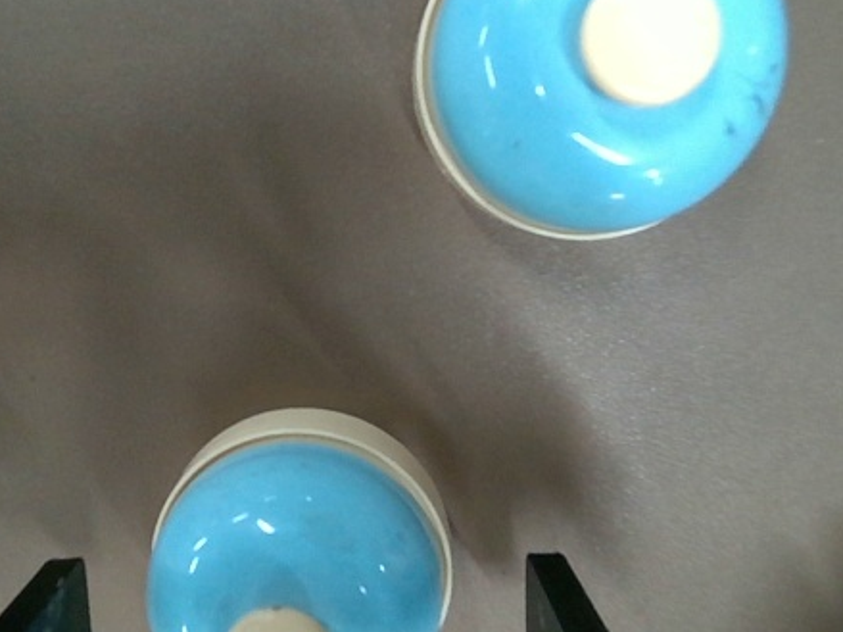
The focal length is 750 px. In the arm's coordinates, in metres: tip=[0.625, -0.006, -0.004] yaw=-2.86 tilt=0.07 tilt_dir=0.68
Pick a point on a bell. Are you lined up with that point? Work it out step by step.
Bell: pixel (298, 573)
Where the gripper would land: (306, 569)
Error right in the image ≈ 0.003 m
Error up in the image ≈ 0.017 m
Image right, in the arm's axes = (cos(yaw), sin(yaw)) = (cos(-2.86), sin(-2.86)) = (-0.961, -0.278)
Image up, in the arm's axes = (-sin(yaw), cos(yaw)) = (0.278, -0.961)
Move = error right · image right + error up · image up = 0.003 · (-0.961, -0.278) + 0.017 · (0.278, -0.961) = (0.002, -0.017) m
Target = tip + move = (0.625, -0.006) + (0.002, -0.017) = (0.627, -0.023) m
Distance to move = √(0.002² + (-0.017)²) = 0.017 m
Lined up (within 0.02 m)? 0.017 < 0.02, so yes
